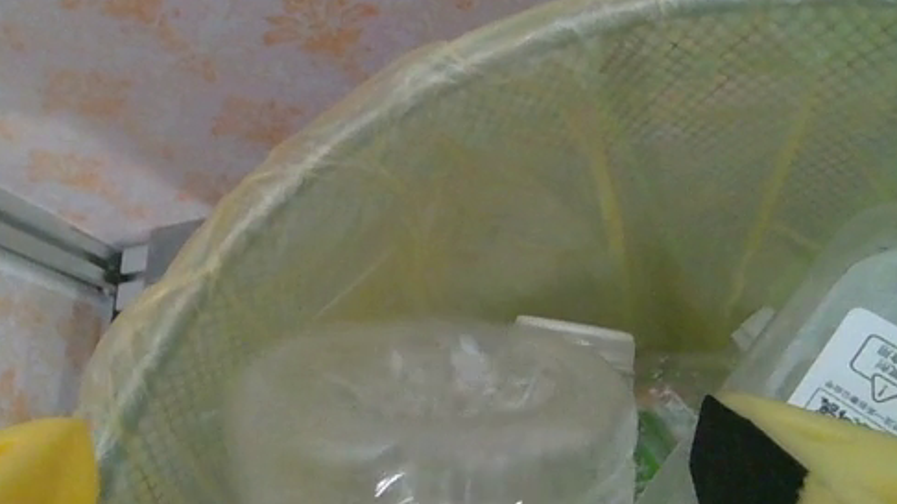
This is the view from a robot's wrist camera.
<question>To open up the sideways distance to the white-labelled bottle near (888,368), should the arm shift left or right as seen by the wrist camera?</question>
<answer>Left</answer>
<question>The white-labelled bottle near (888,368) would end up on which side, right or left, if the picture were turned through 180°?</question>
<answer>Left</answer>
